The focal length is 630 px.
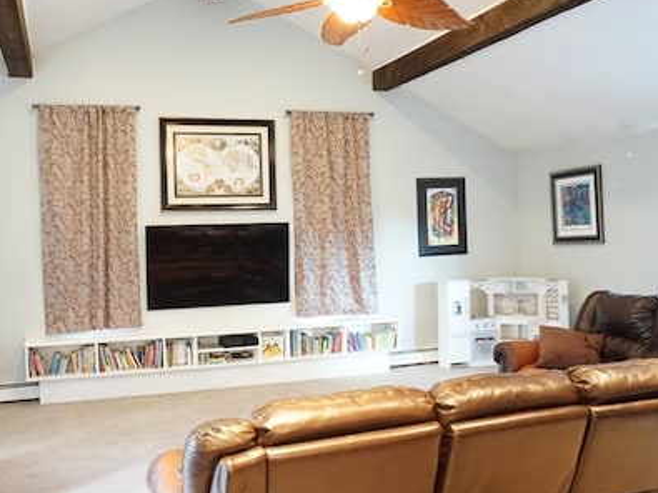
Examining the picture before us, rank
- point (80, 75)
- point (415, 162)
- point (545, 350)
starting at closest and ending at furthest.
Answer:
point (545, 350) → point (80, 75) → point (415, 162)

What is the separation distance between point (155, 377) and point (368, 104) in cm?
353

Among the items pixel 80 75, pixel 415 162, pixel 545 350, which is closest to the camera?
pixel 545 350

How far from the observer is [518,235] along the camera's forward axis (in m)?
7.39

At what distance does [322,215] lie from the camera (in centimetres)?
645

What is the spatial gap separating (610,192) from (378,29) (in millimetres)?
2711

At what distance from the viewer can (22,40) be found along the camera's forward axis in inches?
174

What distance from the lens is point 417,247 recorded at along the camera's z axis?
691 centimetres

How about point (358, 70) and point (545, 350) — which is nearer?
point (545, 350)

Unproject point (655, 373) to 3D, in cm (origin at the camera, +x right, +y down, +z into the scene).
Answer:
(120, 47, 241)

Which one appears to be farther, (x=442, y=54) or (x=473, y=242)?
(x=473, y=242)

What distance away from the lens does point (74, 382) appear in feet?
18.0

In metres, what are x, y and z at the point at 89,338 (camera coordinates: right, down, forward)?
(-2.18, 0.84, 5.59)

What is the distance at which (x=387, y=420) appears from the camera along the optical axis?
200 cm

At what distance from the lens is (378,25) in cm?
577

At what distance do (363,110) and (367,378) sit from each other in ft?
9.15

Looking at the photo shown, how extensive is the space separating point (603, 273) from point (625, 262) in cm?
30

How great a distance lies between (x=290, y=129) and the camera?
636 centimetres

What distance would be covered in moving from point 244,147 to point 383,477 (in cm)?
465

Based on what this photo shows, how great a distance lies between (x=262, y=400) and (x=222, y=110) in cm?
280

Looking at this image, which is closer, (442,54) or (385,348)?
(442,54)

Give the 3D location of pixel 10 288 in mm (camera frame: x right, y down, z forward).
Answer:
(-2857, 381, 5489)

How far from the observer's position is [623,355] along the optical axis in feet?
15.7
